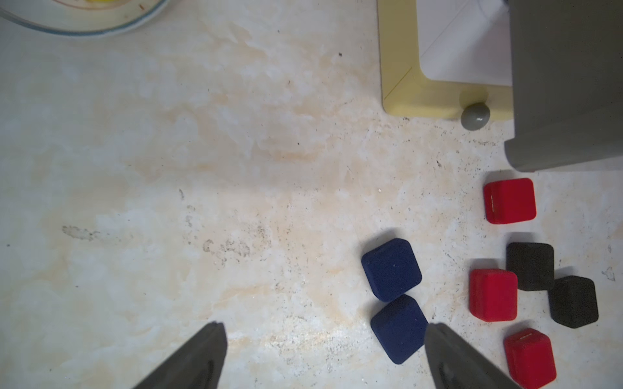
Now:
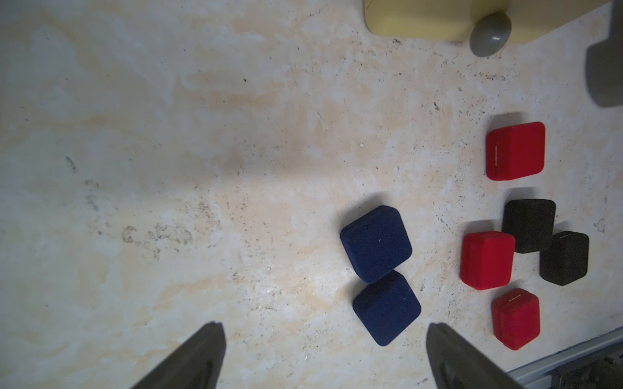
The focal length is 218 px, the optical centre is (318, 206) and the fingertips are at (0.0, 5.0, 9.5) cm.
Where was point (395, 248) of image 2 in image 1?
[407, 273]
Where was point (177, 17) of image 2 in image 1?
[260, 106]
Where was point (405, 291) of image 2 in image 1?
[417, 314]
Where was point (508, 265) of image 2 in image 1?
[513, 300]
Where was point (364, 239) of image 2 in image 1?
[381, 263]
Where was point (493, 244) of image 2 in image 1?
[496, 279]
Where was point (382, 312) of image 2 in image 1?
[396, 331]
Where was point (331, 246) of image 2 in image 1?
[353, 269]
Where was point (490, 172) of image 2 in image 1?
[489, 217]
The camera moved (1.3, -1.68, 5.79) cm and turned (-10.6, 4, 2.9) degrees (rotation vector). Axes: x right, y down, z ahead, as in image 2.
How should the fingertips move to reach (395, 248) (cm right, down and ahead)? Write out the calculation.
Match in image 1: (407, 273)
Lens distortion: small, but non-square pixels can throw off triangulation
Depth by eye ≈ 20.5 cm
Right of the camera ≈ 7.1 cm
Down from the camera ≈ 3.7 cm
From the fingertips = (right, down, depth) - fingertips = (7.1, 3.7, 20.5) - (0.0, 5.0, 9.5) = (7.1, -1.3, 11.0) cm
Between the fingers? no
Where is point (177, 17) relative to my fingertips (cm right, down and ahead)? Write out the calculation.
Match in image 1: (260, 106)
Lens distortion: small
Corrected for the turn = (260, 106) rotated by (10.6, -4, -2.9) degrees = (229, 53)
Shift in x = 229 - 177 = 52 px
Pixels from centre = 229 - 318 = -89 px
Depth = (focal length · move right - pixels from centre · move ahead) / shift = (218 · 1.3 - (-89) · 5.79) / 52 = (283.4 - (-515.31)) / 52 = 798.71 / 52 = 15.4 cm
Right of the camera ≈ -10.0 cm
Down from the camera ≈ -12.5 cm
From the fingertips = (right, down, depth) - fingertips = (-10.0, -12.5, 15.4) - (0.0, 5.0, 9.5) = (-10.0, -17.5, 5.9) cm
Between the fingers? no
